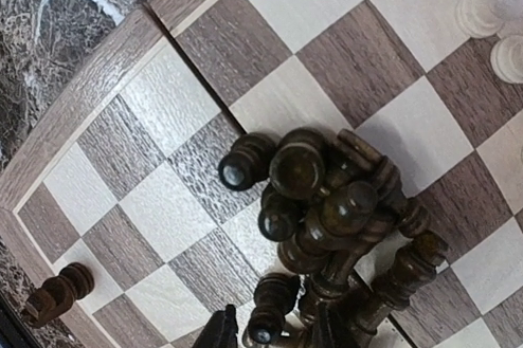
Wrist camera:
the dark pawn at (242, 167) distance from fingertips - 5 cm
